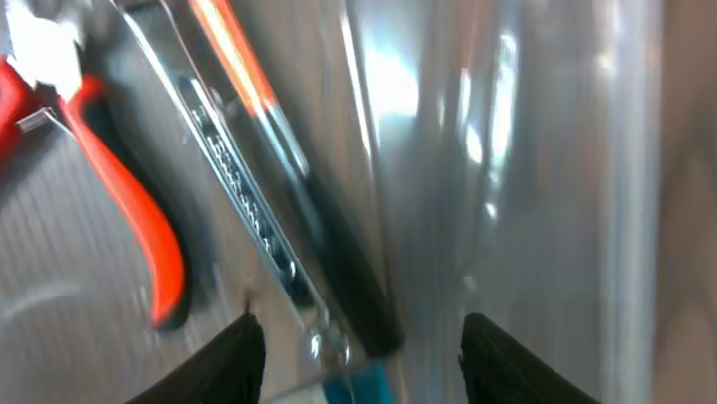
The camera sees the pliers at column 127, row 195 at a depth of 11.9 centimeters.
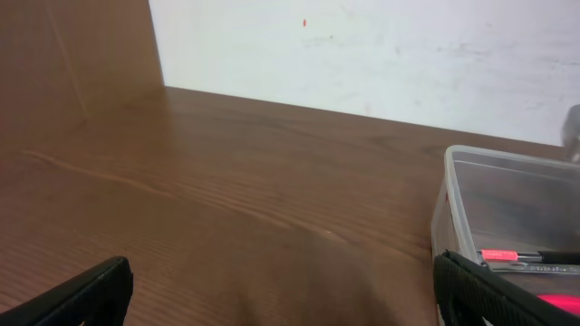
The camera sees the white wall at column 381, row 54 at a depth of 51.9 centimeters.
